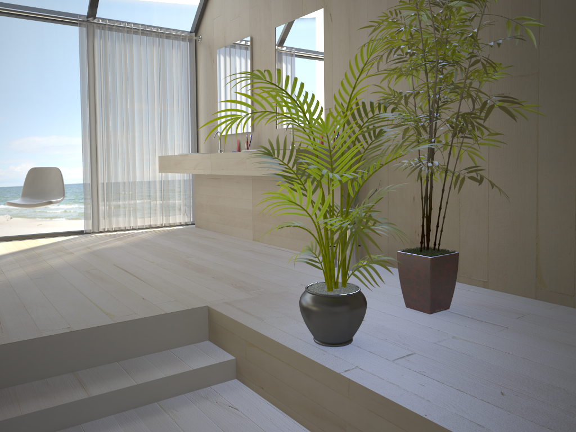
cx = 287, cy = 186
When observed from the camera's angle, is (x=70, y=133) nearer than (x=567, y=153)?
No

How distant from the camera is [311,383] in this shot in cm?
175

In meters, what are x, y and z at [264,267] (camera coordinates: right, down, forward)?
(-0.16, 0.54, 3.29)

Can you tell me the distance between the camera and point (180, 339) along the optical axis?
2337 mm

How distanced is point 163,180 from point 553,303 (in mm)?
3959

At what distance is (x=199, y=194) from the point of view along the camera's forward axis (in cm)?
529

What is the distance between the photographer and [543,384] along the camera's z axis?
1530mm

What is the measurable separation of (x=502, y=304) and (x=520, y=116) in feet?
3.06

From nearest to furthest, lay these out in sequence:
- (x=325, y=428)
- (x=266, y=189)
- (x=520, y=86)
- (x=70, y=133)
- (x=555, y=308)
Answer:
1. (x=325, y=428)
2. (x=555, y=308)
3. (x=520, y=86)
4. (x=266, y=189)
5. (x=70, y=133)

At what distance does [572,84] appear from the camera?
229cm

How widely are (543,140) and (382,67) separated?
3.88 ft

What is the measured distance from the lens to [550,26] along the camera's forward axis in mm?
2363

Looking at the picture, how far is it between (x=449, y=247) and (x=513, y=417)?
160cm

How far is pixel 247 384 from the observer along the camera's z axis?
2.12m

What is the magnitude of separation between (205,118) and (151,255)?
2093 millimetres

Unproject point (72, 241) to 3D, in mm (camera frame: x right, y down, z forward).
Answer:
(-1956, 498, 4514)

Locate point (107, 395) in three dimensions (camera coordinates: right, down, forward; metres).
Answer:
(-0.68, 0.79, 1.88)

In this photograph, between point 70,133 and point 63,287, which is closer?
point 63,287

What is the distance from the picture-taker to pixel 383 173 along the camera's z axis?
3.28 meters

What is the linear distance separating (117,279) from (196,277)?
0.46 meters

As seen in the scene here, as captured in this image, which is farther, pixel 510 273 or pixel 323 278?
pixel 323 278

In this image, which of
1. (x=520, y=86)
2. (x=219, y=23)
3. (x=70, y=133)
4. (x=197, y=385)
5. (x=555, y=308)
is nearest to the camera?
(x=197, y=385)

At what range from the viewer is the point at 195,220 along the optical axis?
539 cm
